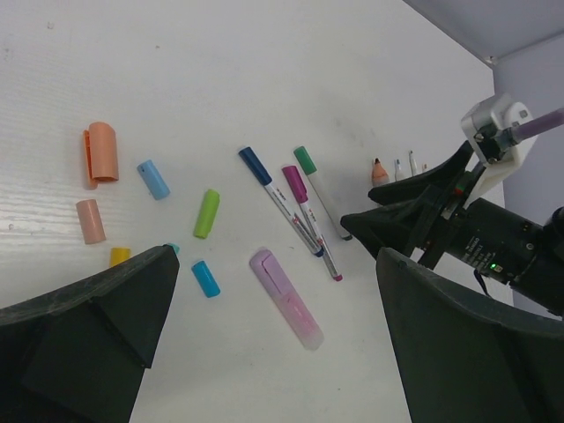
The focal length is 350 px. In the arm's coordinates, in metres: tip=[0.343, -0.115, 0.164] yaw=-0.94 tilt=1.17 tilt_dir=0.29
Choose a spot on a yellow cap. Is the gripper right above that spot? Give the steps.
Yellow cap: at (116, 253)
Going straight down, the gripper lands at: (157, 259)
Error right in the picture ~ -0.031 m
Error up in the picture ~ 0.003 m
Picture right, in the arm's axes = (cos(yaw), sin(yaw)) = (cos(-0.94), sin(-0.94)) = (0.590, -0.808)
Picture up, in the arm's axes = (-sin(yaw), cos(yaw)) = (0.808, 0.590)
Move = error right * picture right + error up * picture up = -0.031 * (0.590, -0.808) + 0.003 * (0.808, 0.590) = (-0.016, 0.027) m
New position = tip + move = (0.343, -0.115) + (-0.016, 0.027) = (0.327, -0.088) m
Distance to move = sqrt((-0.016)**2 + 0.027**2) = 0.031 m
Lined up (within 0.02 m)? 0.031 >= 0.02, so no
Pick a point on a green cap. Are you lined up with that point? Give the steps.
Green cap: at (300, 153)
Going straight down, the gripper lands at: (157, 259)
Error right in the picture ~ 0.141 m
Error up in the picture ~ 0.115 m
Picture right, in the arm's axes = (cos(yaw), sin(yaw)) = (cos(-0.94), sin(-0.94)) = (0.590, -0.808)
Picture up, in the arm's axes = (-sin(yaw), cos(yaw)) = (0.808, 0.590)
Move = error right * picture right + error up * picture up = 0.141 * (0.590, -0.808) + 0.115 * (0.808, 0.590) = (0.176, -0.046) m
New position = tip + move = (0.343, -0.115) + (0.176, -0.046) = (0.519, -0.161) m
Distance to move = sqrt(0.176**2 + (-0.046)**2) = 0.182 m
Lined up (within 0.02 m)? 0.182 >= 0.02, so no
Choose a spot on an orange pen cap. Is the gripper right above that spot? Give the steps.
Orange pen cap: at (100, 147)
Going straight down, the gripper lands at: (157, 259)
Error right in the picture ~ -0.051 m
Error up in the picture ~ 0.074 m
Picture right, in the arm's axes = (cos(yaw), sin(yaw)) = (cos(-0.94), sin(-0.94)) = (0.590, -0.808)
Picture up, in the arm's axes = (-sin(yaw), cos(yaw)) = (0.808, 0.590)
Move = error right * picture right + error up * picture up = -0.051 * (0.590, -0.808) + 0.074 * (0.808, 0.590) = (0.030, 0.085) m
New position = tip + move = (0.343, -0.115) + (0.030, 0.085) = (0.373, -0.030) m
Distance to move = sqrt(0.030**2 + 0.085**2) = 0.090 m
Lined up (within 0.02 m)? 0.090 >= 0.02, so no
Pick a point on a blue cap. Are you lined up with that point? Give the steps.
Blue cap: at (248, 154)
Going straight down, the gripper lands at: (157, 259)
Error right in the picture ~ 0.074 m
Error up in the picture ~ 0.100 m
Picture right, in the arm's axes = (cos(yaw), sin(yaw)) = (cos(-0.94), sin(-0.94)) = (0.590, -0.808)
Picture up, in the arm's axes = (-sin(yaw), cos(yaw)) = (0.808, 0.590)
Move = error right * picture right + error up * picture up = 0.074 * (0.590, -0.808) + 0.100 * (0.808, 0.590) = (0.124, -0.001) m
New position = tip + move = (0.343, -0.115) + (0.124, -0.001) = (0.467, -0.116) m
Distance to move = sqrt(0.124**2 + (-0.001)**2) = 0.124 m
Lined up (within 0.02 m)? 0.124 >= 0.02, so no
